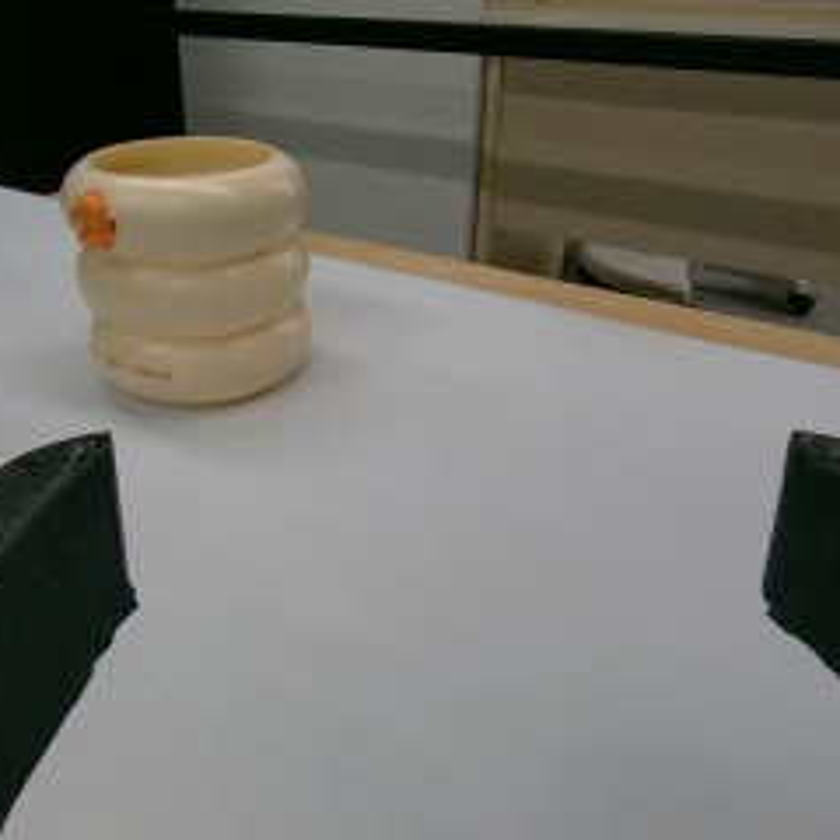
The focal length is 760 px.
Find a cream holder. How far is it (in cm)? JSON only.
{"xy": [183, 204], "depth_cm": 28.8}
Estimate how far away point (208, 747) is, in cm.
19.2
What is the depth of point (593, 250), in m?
2.06
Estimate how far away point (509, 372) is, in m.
0.37
